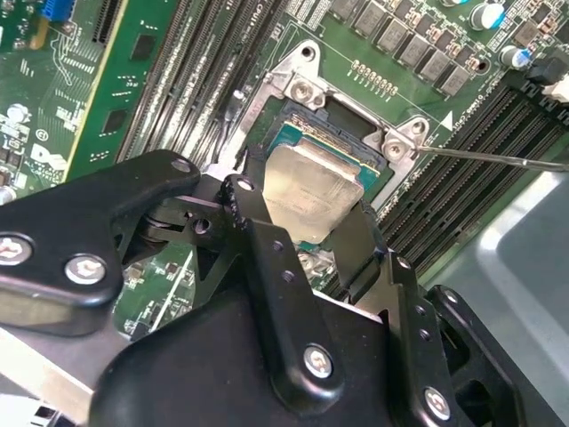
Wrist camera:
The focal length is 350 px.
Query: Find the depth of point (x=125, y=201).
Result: Approximately 0.080 metres.
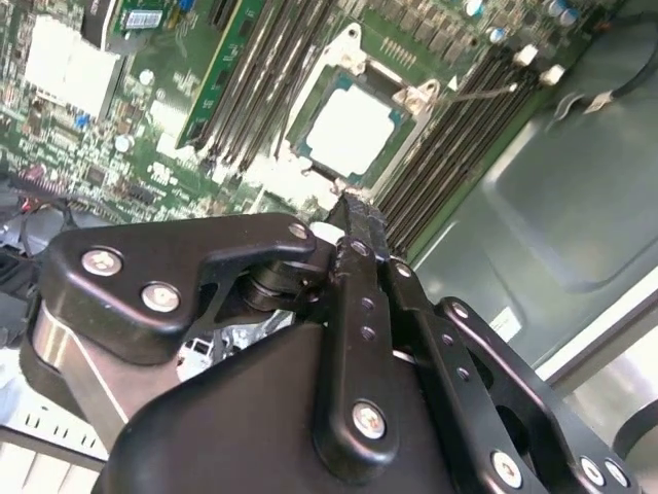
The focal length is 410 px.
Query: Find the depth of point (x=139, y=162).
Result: Approximately 0.267 metres.
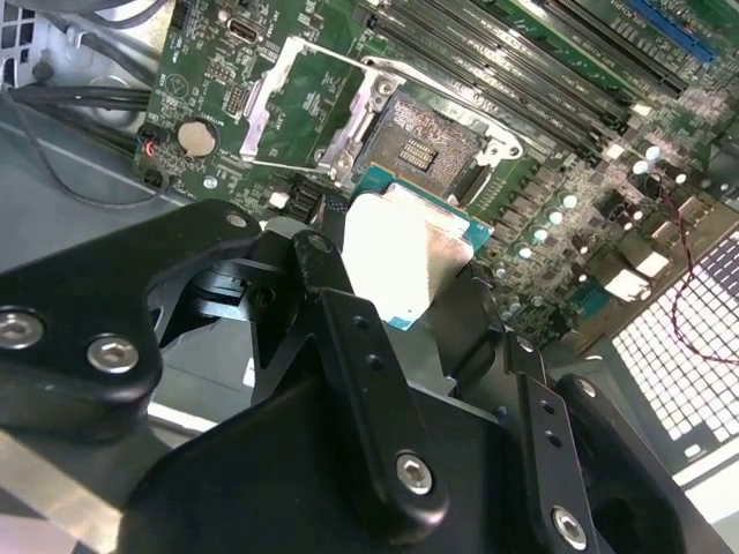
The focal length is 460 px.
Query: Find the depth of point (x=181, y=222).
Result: Approximately 0.093 metres.
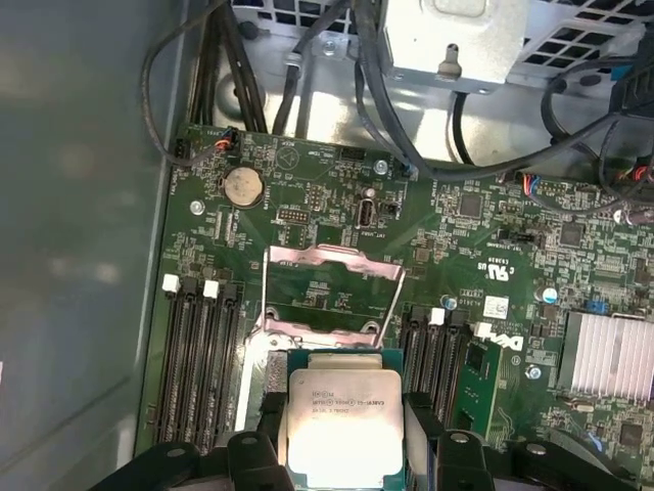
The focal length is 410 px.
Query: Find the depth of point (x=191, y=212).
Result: Approximately 0.217 metres.
